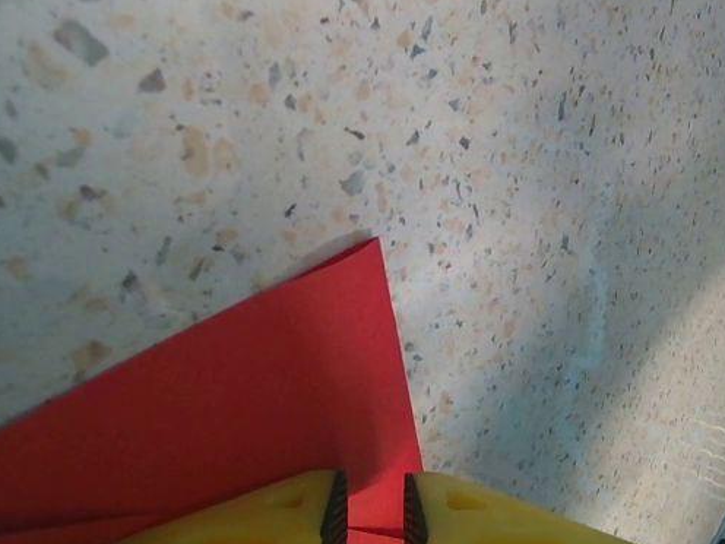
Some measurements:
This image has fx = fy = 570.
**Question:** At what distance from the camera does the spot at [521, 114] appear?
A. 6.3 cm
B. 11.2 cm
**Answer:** B

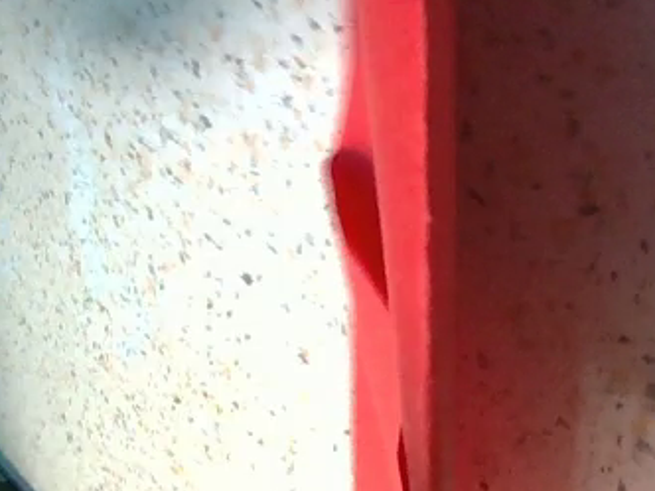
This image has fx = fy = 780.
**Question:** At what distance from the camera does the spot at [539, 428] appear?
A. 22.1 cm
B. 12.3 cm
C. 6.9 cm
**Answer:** B

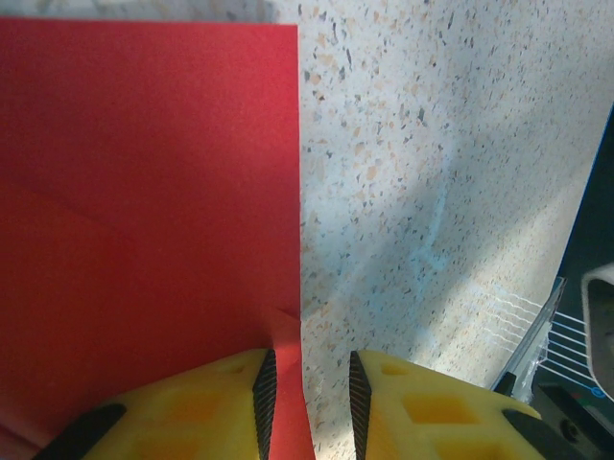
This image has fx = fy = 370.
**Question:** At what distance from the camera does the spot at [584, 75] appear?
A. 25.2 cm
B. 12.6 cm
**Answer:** A

